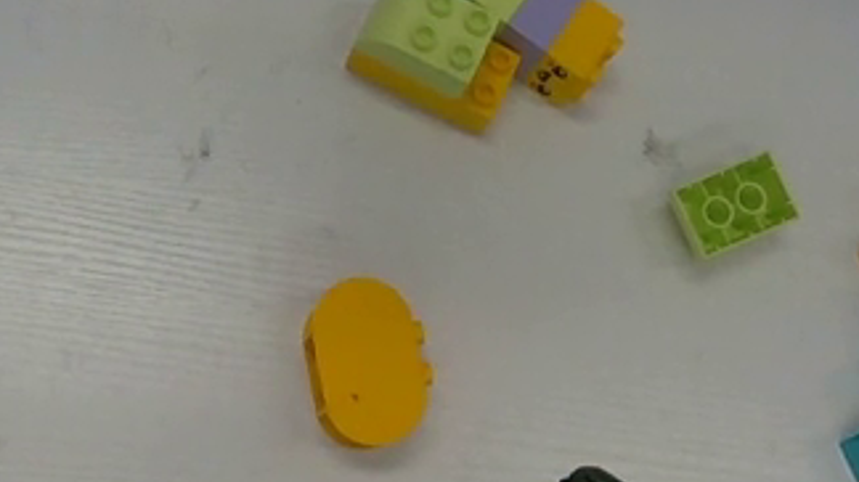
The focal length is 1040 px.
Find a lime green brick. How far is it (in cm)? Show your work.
Position in the image: (735, 205)
Opposite edges: (681, 228), (786, 183)
Size in the image = √((786 - 681)² + (228 - 183)²) = 114 px
Actual size ≈ 4.9 cm
Distance = focal length · actual size / size in the image = 1040 · 4.9 / 114 = 44.7 cm
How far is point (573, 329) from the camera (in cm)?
42.6
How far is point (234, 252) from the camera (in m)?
0.415
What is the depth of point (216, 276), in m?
0.413
